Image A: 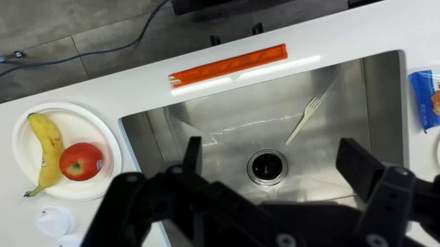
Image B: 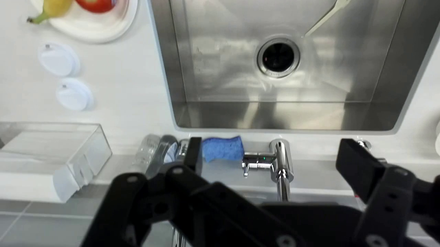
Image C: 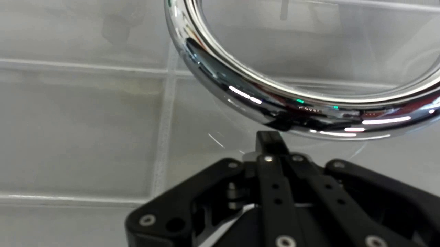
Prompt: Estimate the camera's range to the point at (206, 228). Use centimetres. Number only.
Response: 10.4

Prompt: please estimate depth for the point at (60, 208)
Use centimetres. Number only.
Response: 17.5

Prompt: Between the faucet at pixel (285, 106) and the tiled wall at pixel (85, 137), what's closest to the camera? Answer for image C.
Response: faucet

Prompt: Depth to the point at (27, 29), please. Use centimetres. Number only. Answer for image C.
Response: 22.2

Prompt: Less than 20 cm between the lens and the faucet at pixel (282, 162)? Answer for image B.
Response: No.

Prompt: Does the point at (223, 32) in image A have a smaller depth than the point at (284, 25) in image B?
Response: No.

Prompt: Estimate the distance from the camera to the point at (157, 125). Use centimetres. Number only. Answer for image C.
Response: 20.2

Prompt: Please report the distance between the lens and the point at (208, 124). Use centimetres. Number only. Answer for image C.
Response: 20.8

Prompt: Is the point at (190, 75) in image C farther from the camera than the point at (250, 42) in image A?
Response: No.

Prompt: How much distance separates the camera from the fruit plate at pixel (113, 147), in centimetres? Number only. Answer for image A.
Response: 51.3

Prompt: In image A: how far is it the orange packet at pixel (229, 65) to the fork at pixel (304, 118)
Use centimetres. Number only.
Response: 30.8

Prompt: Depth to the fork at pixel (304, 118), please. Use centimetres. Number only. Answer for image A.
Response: 66.8

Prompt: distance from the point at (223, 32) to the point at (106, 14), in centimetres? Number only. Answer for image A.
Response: 57.3

